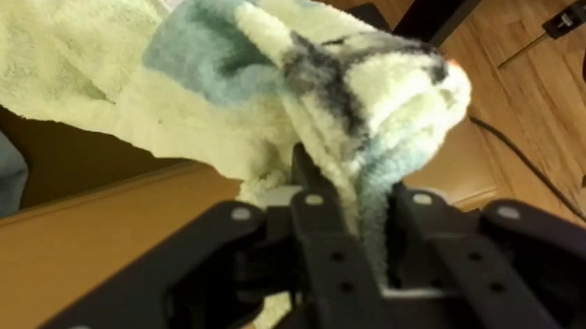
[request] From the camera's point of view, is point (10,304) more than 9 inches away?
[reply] Yep.
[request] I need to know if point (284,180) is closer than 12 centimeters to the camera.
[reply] Nope.
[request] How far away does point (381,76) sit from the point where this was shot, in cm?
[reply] 14
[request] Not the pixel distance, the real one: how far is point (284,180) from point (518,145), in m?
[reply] 1.29
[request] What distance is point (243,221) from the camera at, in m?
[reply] 0.12
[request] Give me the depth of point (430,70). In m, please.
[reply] 0.14
